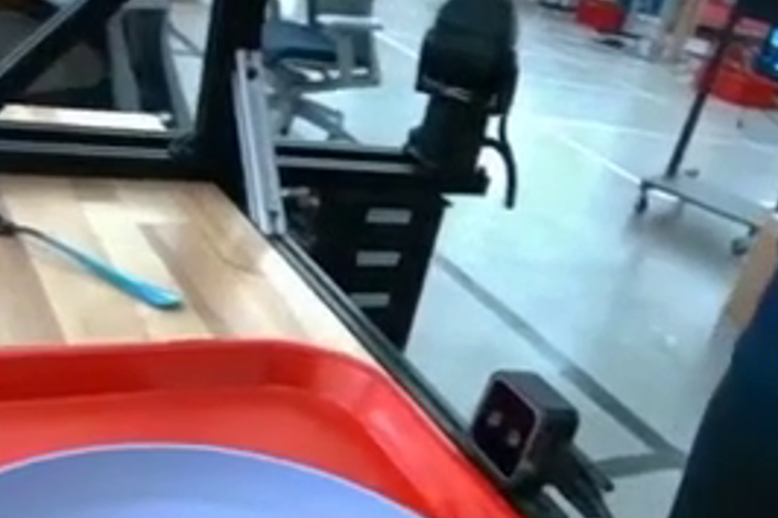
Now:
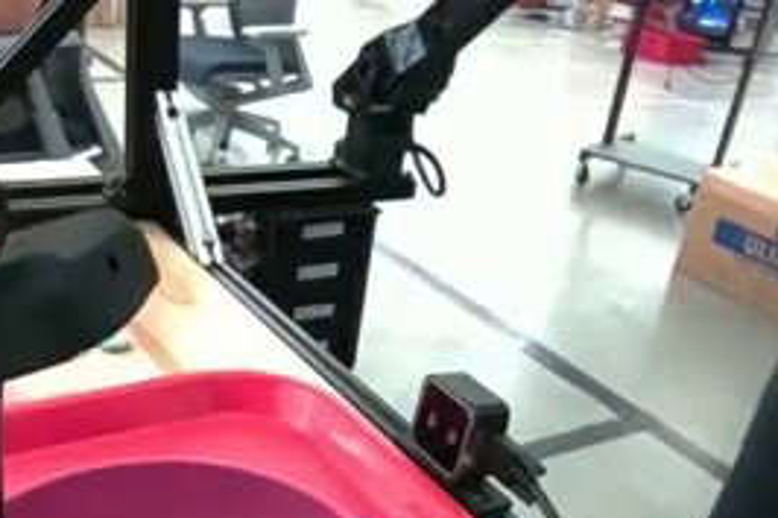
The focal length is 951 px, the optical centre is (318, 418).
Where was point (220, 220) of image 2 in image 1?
[285, 193]
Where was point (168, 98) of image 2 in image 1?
[248, 57]
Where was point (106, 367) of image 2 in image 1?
[153, 323]
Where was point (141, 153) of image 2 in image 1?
[213, 111]
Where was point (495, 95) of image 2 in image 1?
[562, 115]
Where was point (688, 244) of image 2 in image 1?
[741, 287]
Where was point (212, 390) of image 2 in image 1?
[263, 359]
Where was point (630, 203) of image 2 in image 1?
[686, 239]
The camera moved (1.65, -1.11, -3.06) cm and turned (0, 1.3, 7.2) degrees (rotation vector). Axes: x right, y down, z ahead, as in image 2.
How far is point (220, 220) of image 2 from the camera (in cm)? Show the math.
Same point in image 1: (285, 193)
Lens distortion: small
Corrected for the turn = (285, 193) rotated by (0, -1.3, -7.2) degrees = (235, 200)
Shift in y = 200 − 220 = -20 px
Pixels from centre = 200 − 418 = -218 px
Depth = (focal length × move down − pixels from centre × move ahead) ÷ shift = (951 × (-1.11) − (-218) × (-3.06)) ÷ (-20) = (-1055.61 − 667.08) ÷ (-20) = -1722.69 ÷ (-20) = 86.1 cm
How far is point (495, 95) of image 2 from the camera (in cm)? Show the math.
Same point in image 1: (562, 115)
Lens distortion: small
Corrected for the turn = (562, 115) rotated by (0, -1.3, -7.2) degrees = (500, 90)
Shift in x = 500 − 495 = 5 px, too small to triangulate
Depth by eye ≈ 525.7 cm
